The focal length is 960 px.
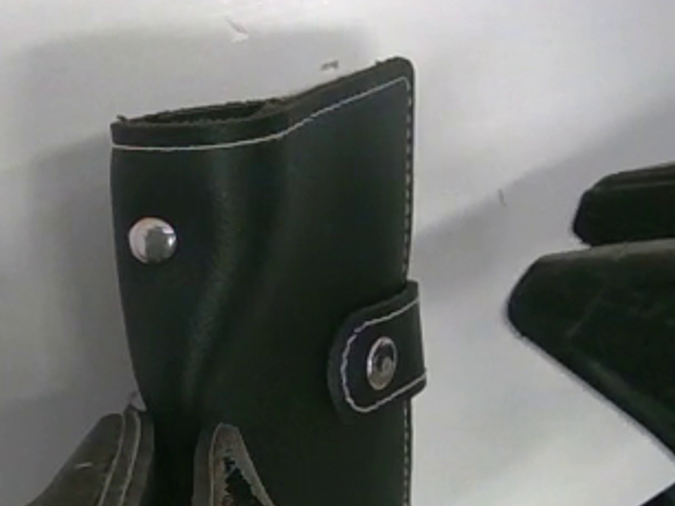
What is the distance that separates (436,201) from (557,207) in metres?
0.038

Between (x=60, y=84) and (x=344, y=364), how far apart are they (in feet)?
0.223

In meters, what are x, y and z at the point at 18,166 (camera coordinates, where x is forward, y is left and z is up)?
(0.159, 0.055, 0.015)

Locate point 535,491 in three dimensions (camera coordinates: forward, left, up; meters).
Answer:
(0.250, -0.050, -0.062)

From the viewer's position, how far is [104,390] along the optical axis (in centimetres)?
17.3

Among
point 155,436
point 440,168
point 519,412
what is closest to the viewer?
point 155,436

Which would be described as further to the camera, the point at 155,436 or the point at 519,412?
the point at 519,412

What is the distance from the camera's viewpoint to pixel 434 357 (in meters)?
0.222

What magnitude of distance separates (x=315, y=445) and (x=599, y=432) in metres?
0.121

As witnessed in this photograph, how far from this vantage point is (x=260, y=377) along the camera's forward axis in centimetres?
14.6

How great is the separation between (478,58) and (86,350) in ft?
0.351

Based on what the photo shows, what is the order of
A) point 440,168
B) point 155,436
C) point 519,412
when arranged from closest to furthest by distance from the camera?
point 155,436
point 440,168
point 519,412

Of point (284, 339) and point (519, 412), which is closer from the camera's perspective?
point (284, 339)

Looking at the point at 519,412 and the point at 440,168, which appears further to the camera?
the point at 519,412

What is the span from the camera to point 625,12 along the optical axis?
0.242 m

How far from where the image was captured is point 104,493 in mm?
102

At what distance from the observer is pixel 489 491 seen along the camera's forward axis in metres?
0.239

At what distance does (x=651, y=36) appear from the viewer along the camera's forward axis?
0.248 metres

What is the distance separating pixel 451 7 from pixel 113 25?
0.078 m

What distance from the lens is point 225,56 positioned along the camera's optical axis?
180 mm

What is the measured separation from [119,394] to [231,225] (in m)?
0.058

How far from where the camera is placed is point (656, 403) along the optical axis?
0.146 meters

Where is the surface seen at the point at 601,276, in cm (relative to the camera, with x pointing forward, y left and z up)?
(14.5, -3.8, -0.4)
